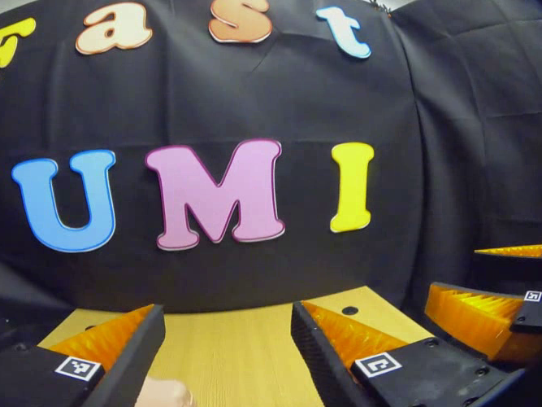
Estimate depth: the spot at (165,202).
Around 0.651 meters.
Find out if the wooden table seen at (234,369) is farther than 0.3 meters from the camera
Yes.
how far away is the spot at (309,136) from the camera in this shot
Around 0.723 meters.
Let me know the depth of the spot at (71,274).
Around 0.620 meters.
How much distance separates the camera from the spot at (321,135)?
Around 0.730 meters.
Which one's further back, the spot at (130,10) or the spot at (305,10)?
The spot at (305,10).
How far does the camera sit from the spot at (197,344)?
Around 0.608 meters.
